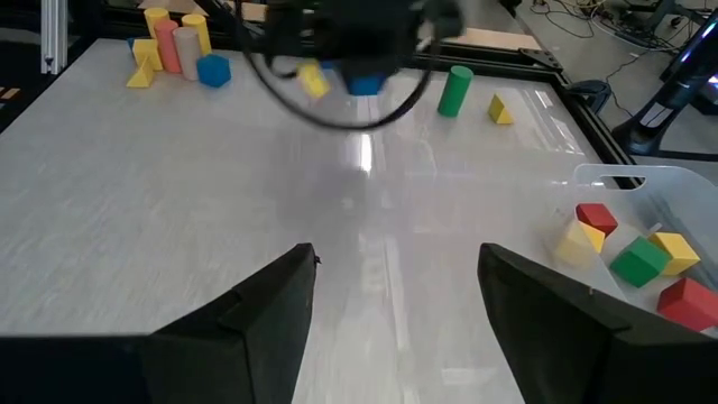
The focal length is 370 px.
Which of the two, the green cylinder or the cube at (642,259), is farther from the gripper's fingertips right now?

The green cylinder.

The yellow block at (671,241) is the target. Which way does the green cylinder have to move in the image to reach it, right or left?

Right.

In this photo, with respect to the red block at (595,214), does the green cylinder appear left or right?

Left.

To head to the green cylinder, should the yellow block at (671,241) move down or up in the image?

Up.

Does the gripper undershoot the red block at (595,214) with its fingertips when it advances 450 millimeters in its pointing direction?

No.

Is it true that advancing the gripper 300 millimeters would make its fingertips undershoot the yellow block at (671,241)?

No.

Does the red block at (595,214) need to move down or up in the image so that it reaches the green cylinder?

Up.

